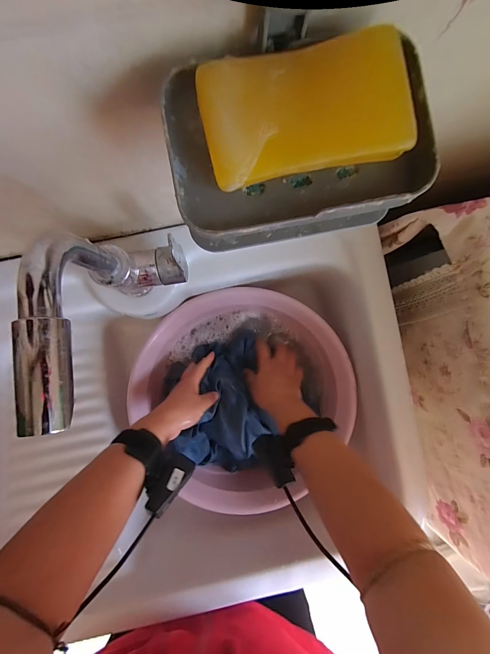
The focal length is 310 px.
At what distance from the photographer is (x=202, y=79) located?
0.497 ft

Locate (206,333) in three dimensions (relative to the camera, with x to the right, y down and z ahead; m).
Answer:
(-0.066, 0.011, 0.536)

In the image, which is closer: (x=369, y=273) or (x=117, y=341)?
(x=369, y=273)

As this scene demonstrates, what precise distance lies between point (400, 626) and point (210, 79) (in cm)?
39.3

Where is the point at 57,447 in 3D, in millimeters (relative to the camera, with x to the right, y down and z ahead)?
(-300, 192, 497)

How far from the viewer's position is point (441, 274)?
372 mm

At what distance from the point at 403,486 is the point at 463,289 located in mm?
269

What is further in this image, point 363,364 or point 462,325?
point 363,364

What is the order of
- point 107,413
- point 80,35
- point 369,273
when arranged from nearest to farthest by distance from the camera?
point 80,35
point 369,273
point 107,413

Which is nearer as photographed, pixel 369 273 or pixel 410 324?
pixel 369 273

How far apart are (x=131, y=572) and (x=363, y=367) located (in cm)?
46.1

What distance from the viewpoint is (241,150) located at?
0.154 meters

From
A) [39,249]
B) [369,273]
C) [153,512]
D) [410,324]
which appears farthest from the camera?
[410,324]

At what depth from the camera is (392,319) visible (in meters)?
0.417

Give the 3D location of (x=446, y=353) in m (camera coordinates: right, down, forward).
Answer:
(0.254, 0.033, 0.392)

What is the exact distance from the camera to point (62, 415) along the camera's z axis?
0.180 meters

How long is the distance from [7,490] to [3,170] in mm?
454

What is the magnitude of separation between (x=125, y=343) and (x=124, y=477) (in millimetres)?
264

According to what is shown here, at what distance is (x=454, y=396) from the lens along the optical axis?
39.3 cm

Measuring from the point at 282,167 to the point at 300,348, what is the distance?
42.7cm

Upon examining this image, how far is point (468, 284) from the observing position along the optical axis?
0.338 m

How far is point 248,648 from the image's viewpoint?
1.191ft

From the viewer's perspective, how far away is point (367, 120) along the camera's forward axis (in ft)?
0.509
